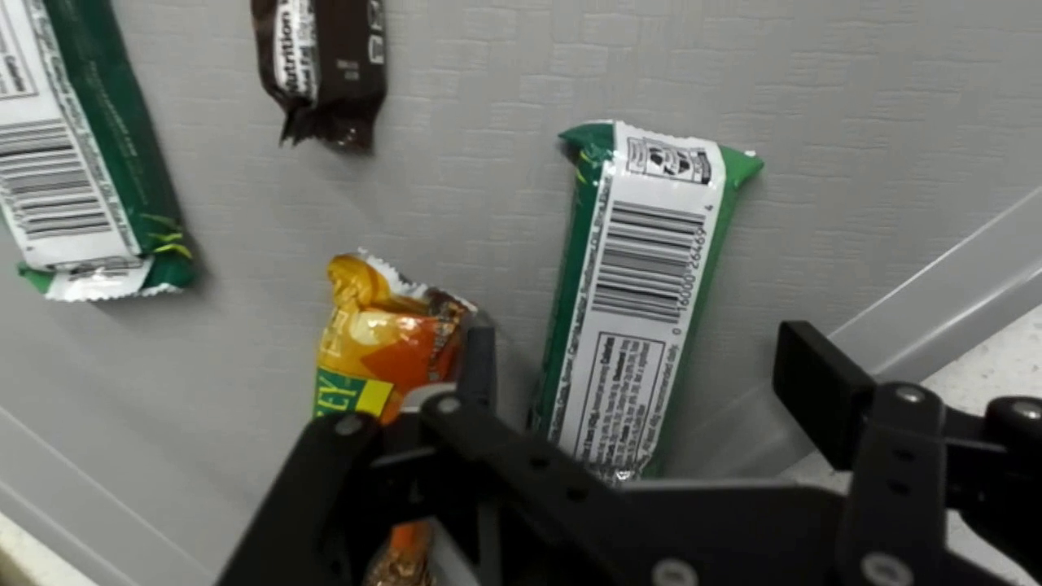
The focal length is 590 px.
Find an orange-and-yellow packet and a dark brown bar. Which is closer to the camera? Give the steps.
Orange-and-yellow packet: at (383, 343), depth ≈ 17.1 cm
Dark brown bar: at (326, 65), depth ≈ 14.6 cm
Compare the depths: 14.6 < 17.1
Closer: dark brown bar
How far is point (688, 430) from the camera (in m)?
0.202
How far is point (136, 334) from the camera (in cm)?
20.3
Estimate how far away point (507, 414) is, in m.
0.205
